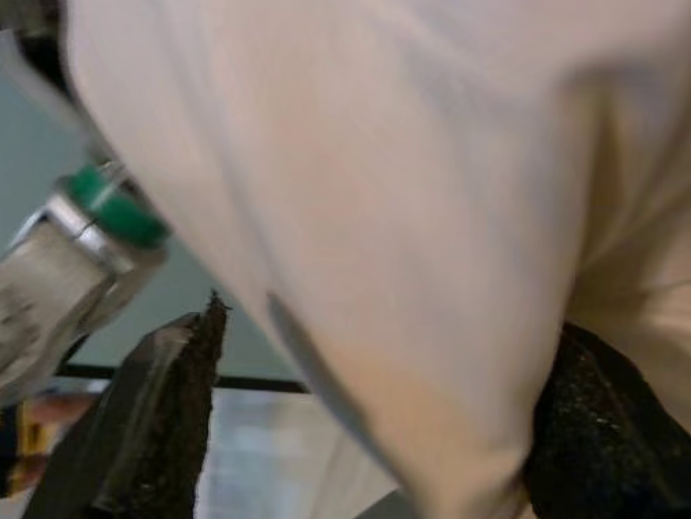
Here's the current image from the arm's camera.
In camera coordinates, the spot at pixel (149, 374) has a depth of 8 cm.
Judging by eye, the spot at pixel (160, 406) is 8 cm from the camera.
The distance between the lens and the spot at pixel (413, 409) is 9 cm.
